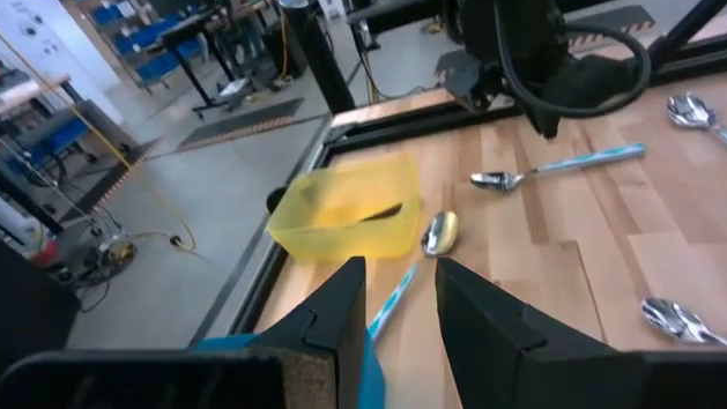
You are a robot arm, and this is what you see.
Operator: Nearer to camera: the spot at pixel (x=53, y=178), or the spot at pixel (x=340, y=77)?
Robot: The spot at pixel (x=340, y=77).
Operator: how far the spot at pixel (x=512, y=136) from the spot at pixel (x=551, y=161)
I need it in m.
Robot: Around 0.09 m.
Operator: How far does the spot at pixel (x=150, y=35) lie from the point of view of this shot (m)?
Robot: Around 5.07 m.
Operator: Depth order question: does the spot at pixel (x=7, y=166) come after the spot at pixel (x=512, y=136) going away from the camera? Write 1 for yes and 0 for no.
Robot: 1
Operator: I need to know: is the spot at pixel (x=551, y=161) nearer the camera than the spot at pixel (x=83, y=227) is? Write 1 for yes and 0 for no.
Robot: 1
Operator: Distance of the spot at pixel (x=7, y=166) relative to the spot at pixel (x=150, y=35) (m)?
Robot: Around 3.18 m.
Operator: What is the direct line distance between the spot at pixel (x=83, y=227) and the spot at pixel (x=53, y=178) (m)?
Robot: Around 0.57 m.
